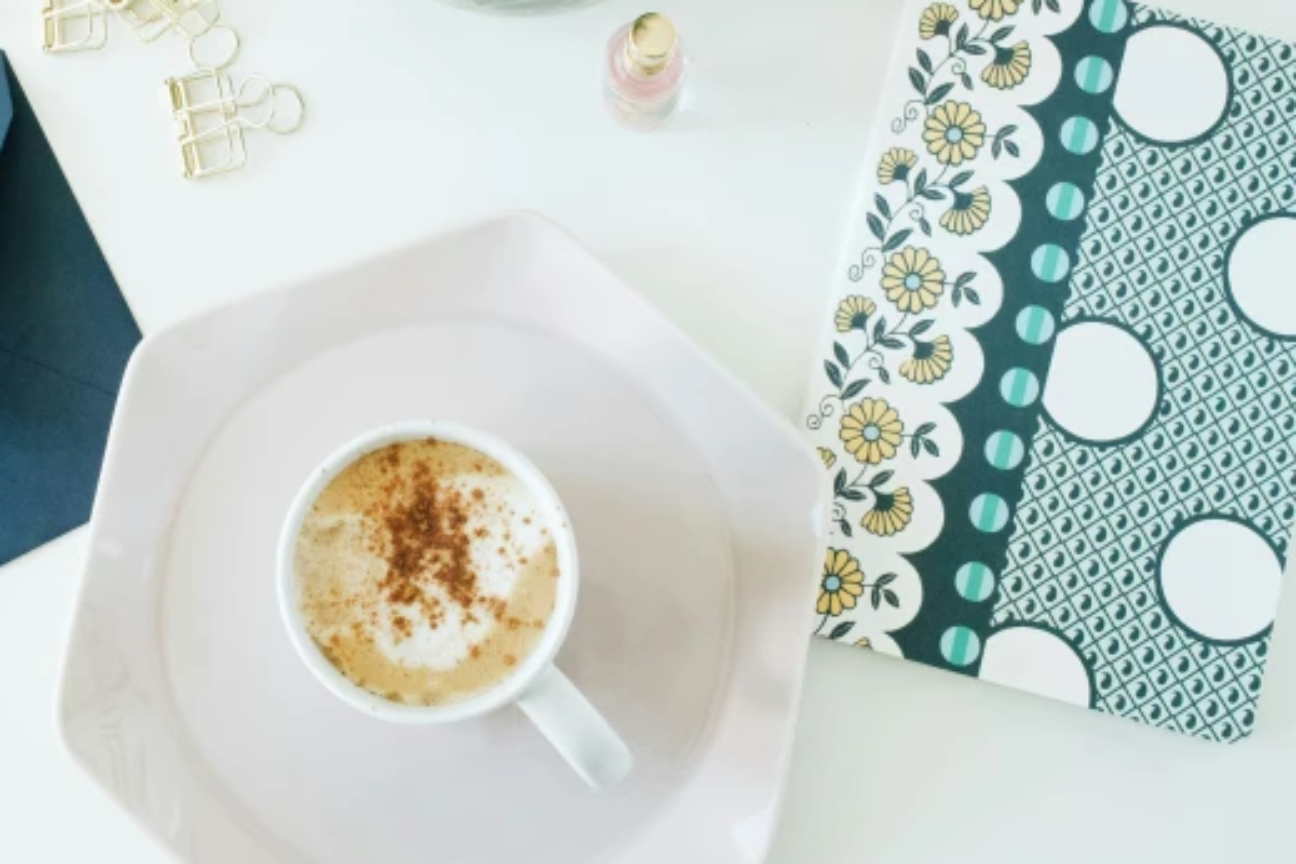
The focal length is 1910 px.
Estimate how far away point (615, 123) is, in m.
0.581
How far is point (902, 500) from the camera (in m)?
0.560
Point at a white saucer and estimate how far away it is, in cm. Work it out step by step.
Position in the image: (495, 777)
Opposite edges: (83, 605), (810, 590)
Apparent size = √((810 - 83)² + (605 - 590)²) = 727 px
True size ≈ 21.3 cm
Depth = focal length · true size / apparent size = 1910 · 21.3 / 727 = 56.0 cm
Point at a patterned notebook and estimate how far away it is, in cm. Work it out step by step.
Position in the image: (1084, 340)
Opposite edges: (1040, 692), (1129, 3)
Apparent size = √((1129 - 1040)² + (692 - 3)²) = 695 px
True size ≈ 20.4 cm
Depth = focal length · true size / apparent size = 1910 · 20.4 / 695 = 56.1 cm
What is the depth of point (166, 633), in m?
0.567
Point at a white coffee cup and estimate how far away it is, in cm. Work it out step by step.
Position in the image: (528, 675)
Opposite edges: (325, 460), (620, 777)
Apparent size = √((620 - 325)² + (777 - 460)²) = 433 px
True size ≈ 11.4 cm
Depth = focal length · true size / apparent size = 1910 · 11.4 / 433 = 50.3 cm
